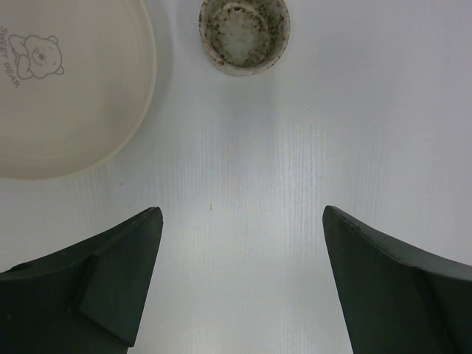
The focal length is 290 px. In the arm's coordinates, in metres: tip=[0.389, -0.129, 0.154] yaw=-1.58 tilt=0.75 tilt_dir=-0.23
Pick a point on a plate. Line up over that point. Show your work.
Plate: at (77, 59)
Spot straight below the gripper: (216, 178)
Gap right in the image ≈ -0.114 m
Gap up in the image ≈ 0.104 m
Image right, in the arm's axes = (cos(yaw), sin(yaw)) = (cos(-1.58), sin(-1.58)) = (-0.009, -1.000)
Image up, in the arm's axes = (-sin(yaw), cos(yaw)) = (1.000, -0.009)
Move = gap right × image right + gap up × image up = -0.114 × (-0.009, -1.000) + 0.104 × (1.000, -0.009) = (0.105, 0.113) m
Goal = tip + move = (0.389, -0.129) + (0.105, 0.113) = (0.494, -0.016) m
Length of the move = √(0.105² + 0.113²) = 0.154 m
Already lined up (within 0.02 m)? 0.154 ≥ 0.02, so no
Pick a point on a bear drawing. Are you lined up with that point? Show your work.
Bear drawing: at (38, 57)
Spot straight below the gripper: (216, 178)
Gap right in the image ≈ -0.144 m
Gap up in the image ≈ 0.106 m
Image right, in the arm's axes = (cos(yaw), sin(yaw)) = (cos(-1.58), sin(-1.58)) = (-0.009, -1.000)
Image up, in the arm's axes = (-sin(yaw), cos(yaw)) = (1.000, -0.009)
Move = gap right × image right + gap up × image up = -0.144 × (-0.009, -1.000) + 0.106 × (1.000, -0.009) = (0.107, 0.143) m
Goal = tip + move = (0.389, -0.129) + (0.107, 0.143) = (0.496, 0.014) m
Length of the move = √(0.107² + 0.143²) = 0.179 m
Lined up (within 0.02 m)? 0.179 ≥ 0.02, so no
